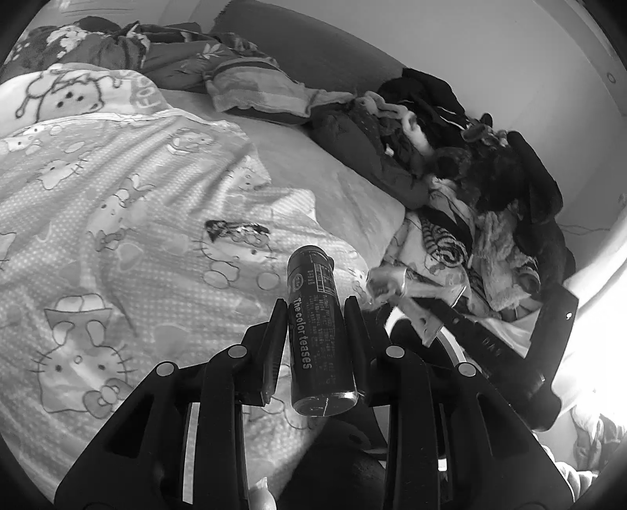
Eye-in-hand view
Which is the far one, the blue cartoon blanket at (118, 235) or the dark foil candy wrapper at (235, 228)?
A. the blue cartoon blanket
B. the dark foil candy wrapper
B
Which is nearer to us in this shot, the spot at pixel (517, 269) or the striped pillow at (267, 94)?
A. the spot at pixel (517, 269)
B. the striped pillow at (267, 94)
B
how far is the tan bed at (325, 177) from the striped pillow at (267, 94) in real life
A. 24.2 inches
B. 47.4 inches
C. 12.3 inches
C
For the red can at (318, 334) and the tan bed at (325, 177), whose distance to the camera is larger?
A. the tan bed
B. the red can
A
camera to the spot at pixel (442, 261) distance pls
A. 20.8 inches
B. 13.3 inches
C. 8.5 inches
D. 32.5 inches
D
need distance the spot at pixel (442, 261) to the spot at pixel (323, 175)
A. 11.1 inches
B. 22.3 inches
B
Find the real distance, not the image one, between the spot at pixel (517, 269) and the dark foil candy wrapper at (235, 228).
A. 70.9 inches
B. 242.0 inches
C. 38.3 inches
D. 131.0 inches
C
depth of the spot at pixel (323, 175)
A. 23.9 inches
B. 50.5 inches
A
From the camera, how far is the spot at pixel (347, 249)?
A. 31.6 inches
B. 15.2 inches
B
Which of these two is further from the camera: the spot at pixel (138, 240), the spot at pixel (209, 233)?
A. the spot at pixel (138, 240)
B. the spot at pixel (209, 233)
B
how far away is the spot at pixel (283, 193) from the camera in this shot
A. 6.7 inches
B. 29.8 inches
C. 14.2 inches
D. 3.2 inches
C
